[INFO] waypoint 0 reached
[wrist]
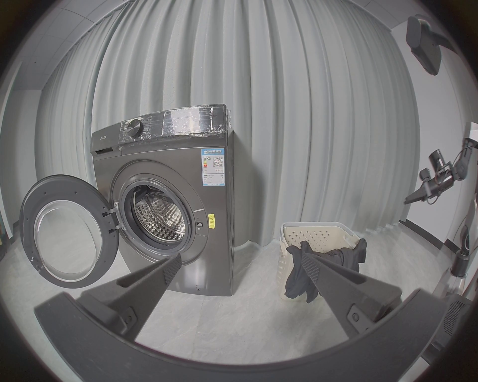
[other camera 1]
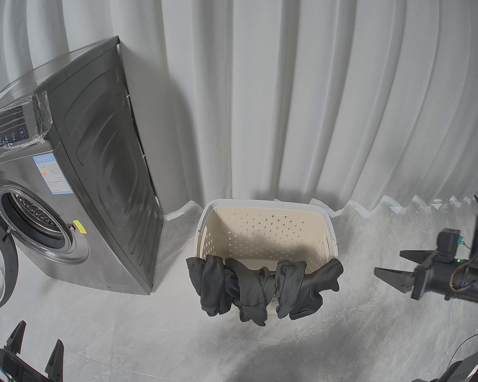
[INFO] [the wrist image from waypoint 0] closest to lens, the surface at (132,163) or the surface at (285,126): The surface at (132,163)
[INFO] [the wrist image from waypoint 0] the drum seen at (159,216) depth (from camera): 26 inches
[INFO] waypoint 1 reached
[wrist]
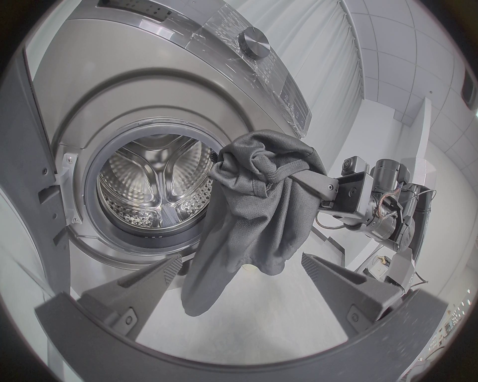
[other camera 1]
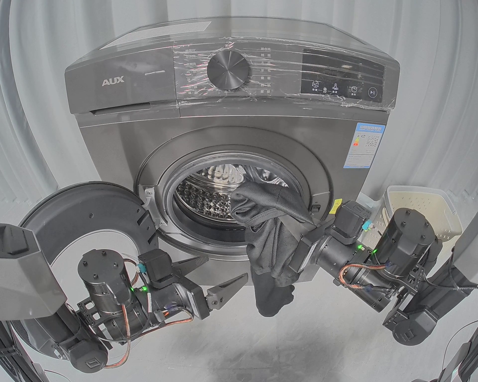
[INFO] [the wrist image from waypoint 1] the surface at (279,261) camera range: 6 inches
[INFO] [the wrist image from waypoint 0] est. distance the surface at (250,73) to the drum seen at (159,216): 42 inches
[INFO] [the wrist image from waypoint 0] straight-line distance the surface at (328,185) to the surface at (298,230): 20 inches
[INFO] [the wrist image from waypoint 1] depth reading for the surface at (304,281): 35 inches
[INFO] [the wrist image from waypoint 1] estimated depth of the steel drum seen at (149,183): 18 inches
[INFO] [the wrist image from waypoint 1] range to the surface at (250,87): 7 inches
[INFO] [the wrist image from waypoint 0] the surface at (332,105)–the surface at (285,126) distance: 15 inches
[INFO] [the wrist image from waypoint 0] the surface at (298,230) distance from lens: 26 inches
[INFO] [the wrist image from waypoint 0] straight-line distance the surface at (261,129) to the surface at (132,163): 28 inches
